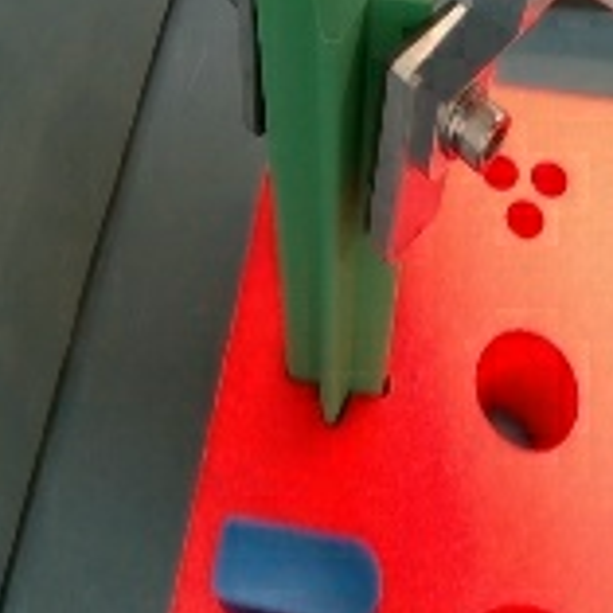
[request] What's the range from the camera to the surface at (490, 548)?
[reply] 19.7 centimetres.
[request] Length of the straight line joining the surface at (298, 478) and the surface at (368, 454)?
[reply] 2.5 centimetres.
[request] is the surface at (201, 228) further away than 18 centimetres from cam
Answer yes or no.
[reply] Yes.
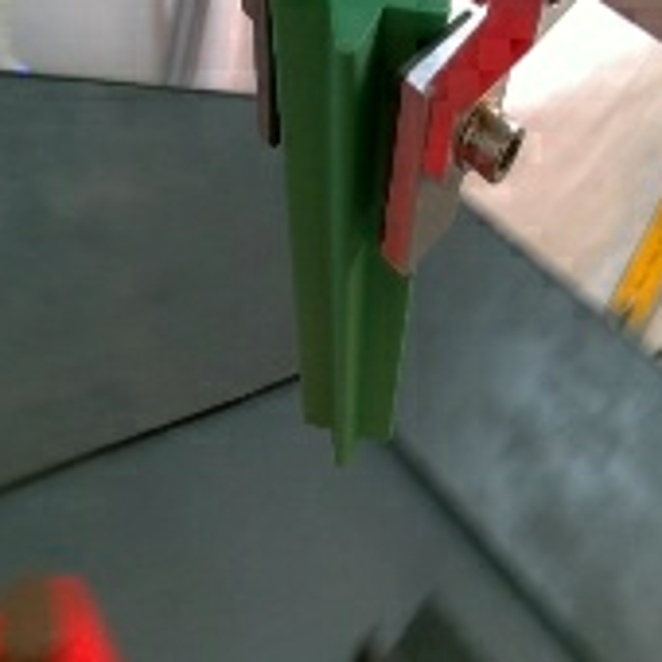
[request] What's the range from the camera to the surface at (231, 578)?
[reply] 42.2 centimetres.
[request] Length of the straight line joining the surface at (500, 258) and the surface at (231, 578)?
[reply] 36.8 centimetres.
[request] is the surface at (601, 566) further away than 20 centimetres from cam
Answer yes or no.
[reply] Yes.
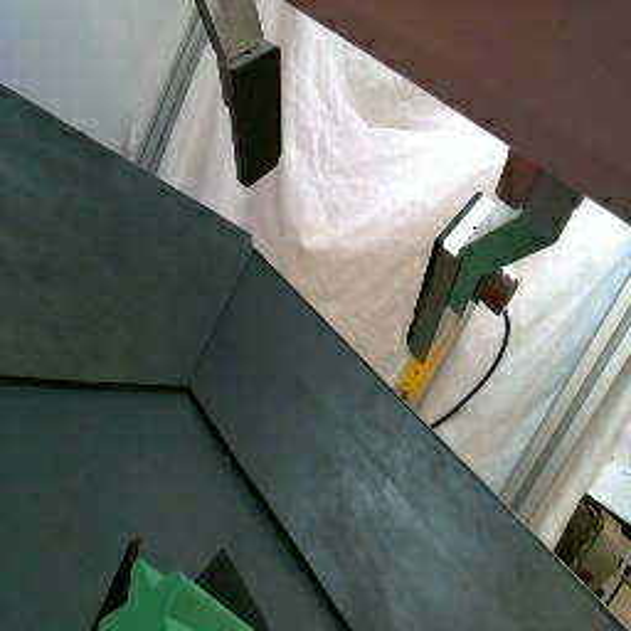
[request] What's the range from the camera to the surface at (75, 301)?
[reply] 39.4 centimetres.
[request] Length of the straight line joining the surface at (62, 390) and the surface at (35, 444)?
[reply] 6.9 centimetres.
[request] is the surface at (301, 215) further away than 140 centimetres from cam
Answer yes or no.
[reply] No.
